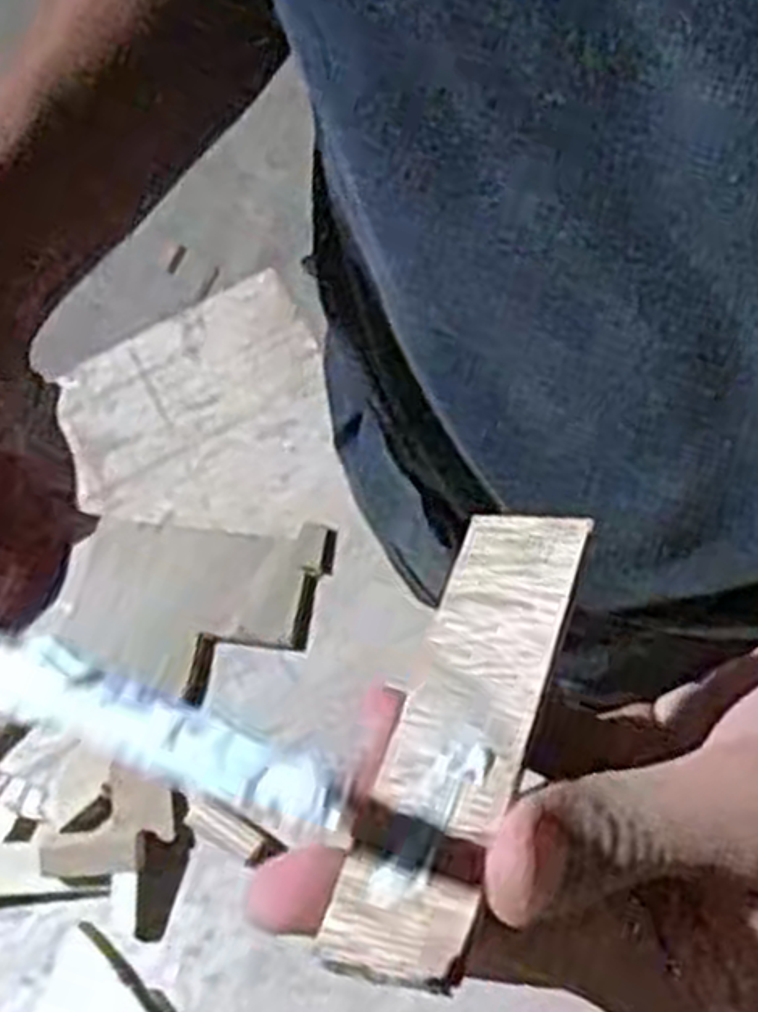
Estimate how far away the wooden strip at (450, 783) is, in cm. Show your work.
Edge pixels: (549, 517), (376, 982)
True size ≈ 8.8 cm
Size in the image = √((549 - 376)² + (982 - 517)²) = 496 px
Focal length ≈ 1280 px
Depth = focal length × true size / size in the image = 1280 × 8.8 / 496 = 22.7 cm
